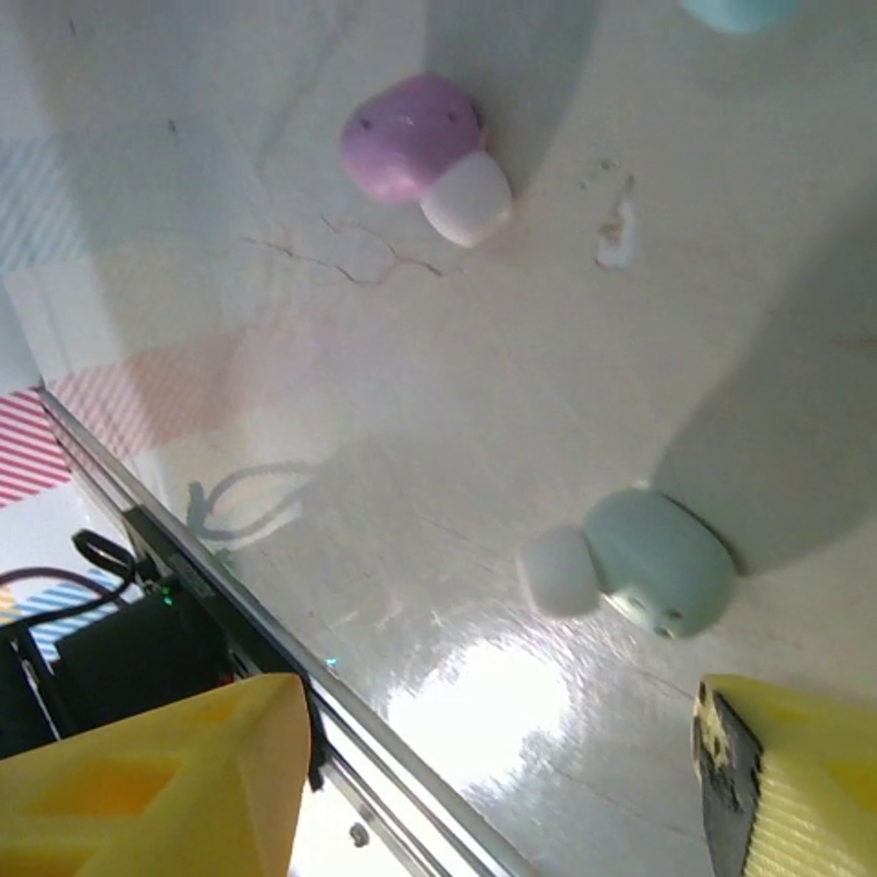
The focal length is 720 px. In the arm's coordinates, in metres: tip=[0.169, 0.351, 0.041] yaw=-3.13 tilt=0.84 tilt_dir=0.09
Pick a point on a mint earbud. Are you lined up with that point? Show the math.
Mint earbud: at (653, 561)
Going straight down, the gripper lands at: (646, 600)
Error right in the picture ≈ 0.006 m
Error up in the picture ≈ 0.017 m
Picture right, in the arm's axes = (cos(yaw), sin(yaw)) = (cos(-3.13), sin(-3.13)) = (-1.000, -0.012)
Picture up, in the arm's axes = (-sin(yaw), cos(yaw)) = (0.012, -1.000)
Move = error right × picture right + error up × picture up = 0.006 × (-1.000, -0.012) + 0.017 × (0.012, -1.000) = (-0.006, -0.017) m
Target = tip + move = (0.169, 0.351) + (-0.006, -0.017) = (0.163, 0.334) m
Length of the move = √((-0.006)² + (-0.017)²) = 0.018 m
Lined up (within 0.02 m)? 0.018 < 0.02, so yes
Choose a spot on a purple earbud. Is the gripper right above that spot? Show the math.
Purple earbud: at (415, 150)
Going straight down, the gripper lands at: (646, 600)
Error right in the picture ≈ -0.033 m
Error up in the picture ≈ 0.063 m
Picture right, in the arm's axes = (cos(yaw), sin(yaw)) = (cos(-3.13), sin(-3.13)) = (-1.000, -0.012)
Picture up, in the arm's axes = (-sin(yaw), cos(yaw)) = (0.012, -1.000)
Move = error right × picture right + error up × picture up = -0.033 × (-1.000, -0.012) + 0.063 × (0.012, -1.000) = (0.034, -0.063) m
Target = tip + move = (0.169, 0.351) + (0.034, -0.063) = (0.203, 0.288) m
Length of the move = √(0.034² + (-0.063)²) = 0.072 m
Lined up (within 0.02 m)? 0.072 ≥ 0.02, so no
